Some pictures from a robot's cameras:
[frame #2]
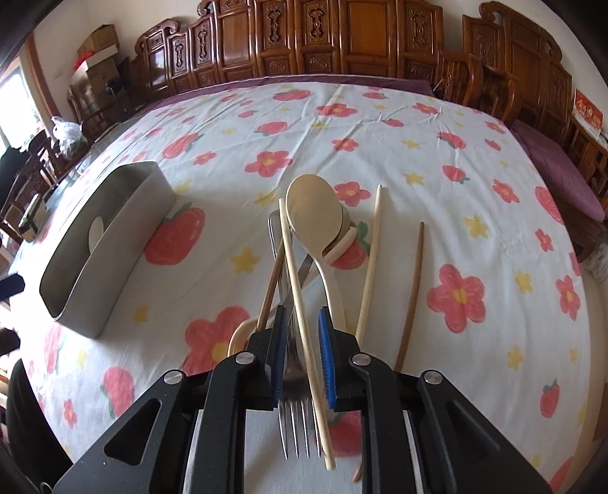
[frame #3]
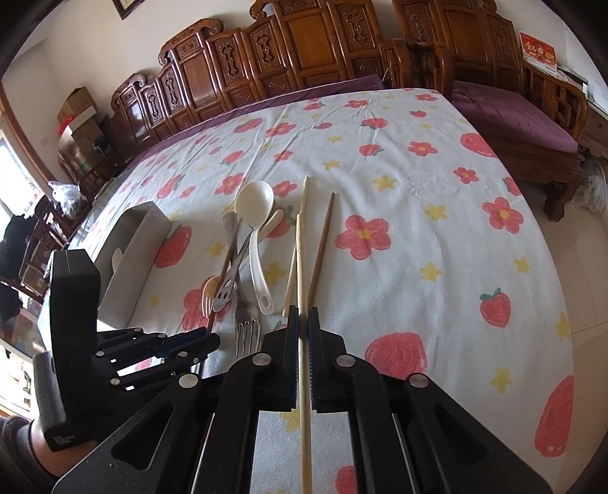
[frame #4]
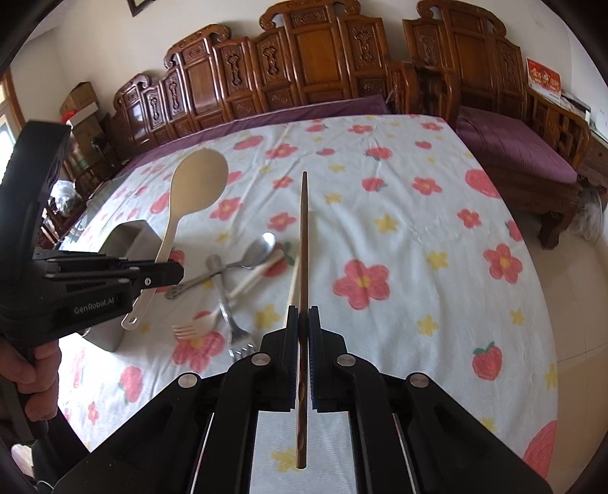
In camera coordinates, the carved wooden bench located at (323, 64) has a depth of 86.2 cm.
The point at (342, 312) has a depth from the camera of 20.9 cm.
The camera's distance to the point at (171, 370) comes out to 20.1 cm.
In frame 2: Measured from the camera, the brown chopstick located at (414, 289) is 15.9 cm away.
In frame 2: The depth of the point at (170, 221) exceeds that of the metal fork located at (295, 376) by 9.9 cm.
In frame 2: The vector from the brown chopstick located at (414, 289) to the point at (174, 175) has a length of 32.6 cm.
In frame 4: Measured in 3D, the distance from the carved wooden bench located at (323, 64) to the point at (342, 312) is 119.3 cm.
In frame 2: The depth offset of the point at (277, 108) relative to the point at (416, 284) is 20.7 cm.
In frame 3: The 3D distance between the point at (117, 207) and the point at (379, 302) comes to 76.1 cm.
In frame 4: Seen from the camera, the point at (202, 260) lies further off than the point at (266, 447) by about 14.9 cm.
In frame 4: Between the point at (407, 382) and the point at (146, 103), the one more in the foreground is the point at (407, 382).
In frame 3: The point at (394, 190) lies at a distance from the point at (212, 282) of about 23.1 cm.
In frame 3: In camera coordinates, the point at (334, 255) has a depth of 22.5 cm.
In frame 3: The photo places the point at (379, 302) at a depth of 18.5 cm.
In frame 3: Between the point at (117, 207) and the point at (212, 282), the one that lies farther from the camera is the point at (117, 207).
